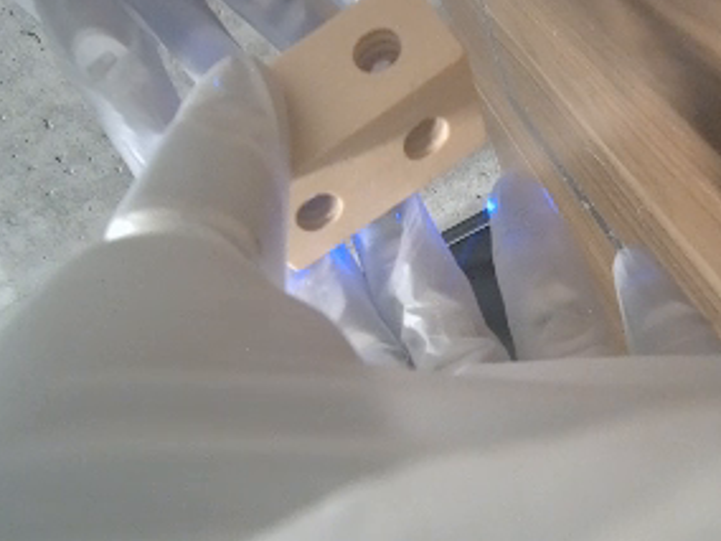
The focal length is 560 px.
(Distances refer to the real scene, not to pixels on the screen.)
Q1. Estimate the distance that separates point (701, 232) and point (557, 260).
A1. 13.5 cm

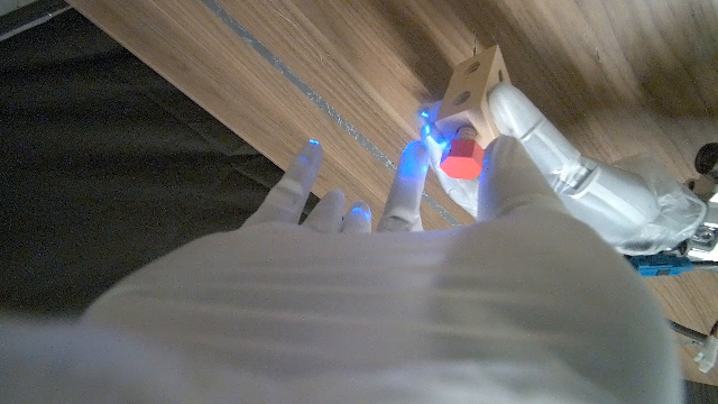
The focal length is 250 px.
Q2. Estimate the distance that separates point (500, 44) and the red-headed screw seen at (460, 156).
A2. 16.7 cm

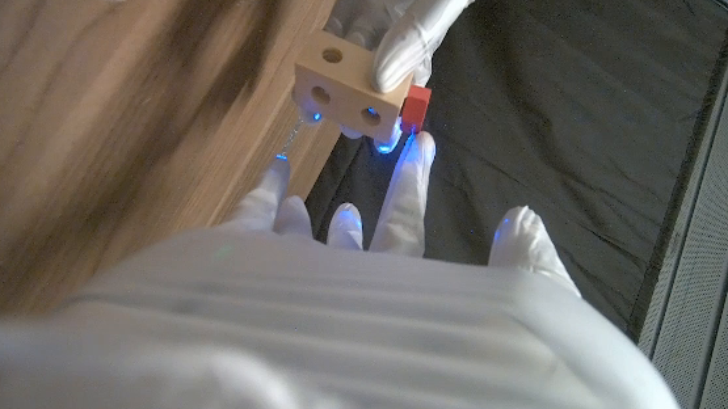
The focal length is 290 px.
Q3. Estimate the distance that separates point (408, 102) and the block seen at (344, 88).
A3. 3.8 cm

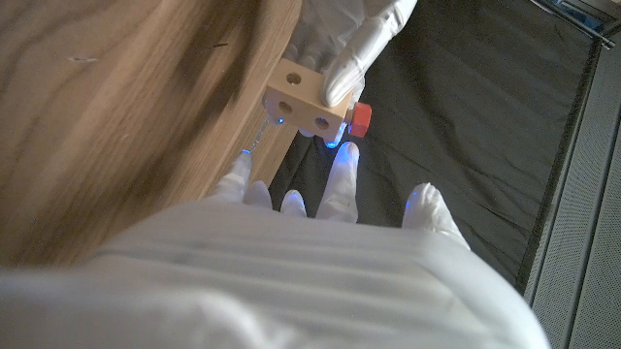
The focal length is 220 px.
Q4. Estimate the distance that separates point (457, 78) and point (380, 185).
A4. 43.3 cm

